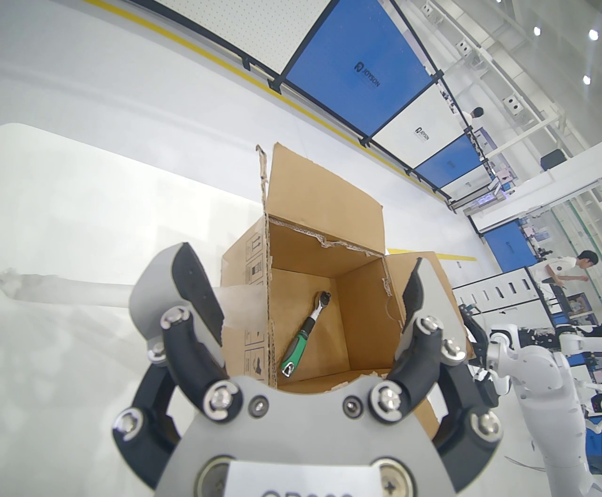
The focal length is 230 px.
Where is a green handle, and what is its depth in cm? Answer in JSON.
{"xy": [295, 346], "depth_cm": 41.5}
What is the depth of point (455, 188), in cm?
472.3
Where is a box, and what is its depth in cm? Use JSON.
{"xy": [324, 212], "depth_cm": 40.3}
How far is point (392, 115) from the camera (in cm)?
272.4
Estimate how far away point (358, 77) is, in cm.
222.6
